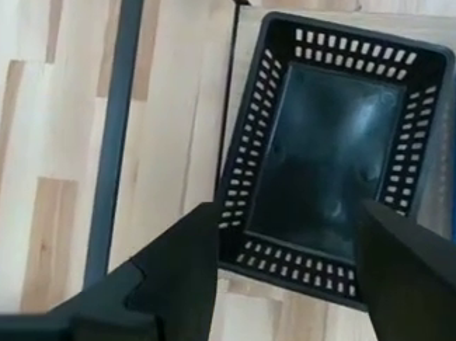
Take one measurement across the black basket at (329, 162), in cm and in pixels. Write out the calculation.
Real size: about 15.6 cm
Edge pixels: (289, 287), (362, 30)
Size in pixels = sqrt((362 - 289)^2 + (287 - 30)^2) = 267 px
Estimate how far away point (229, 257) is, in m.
0.27
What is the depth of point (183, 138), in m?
0.38
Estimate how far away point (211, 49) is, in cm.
37.8
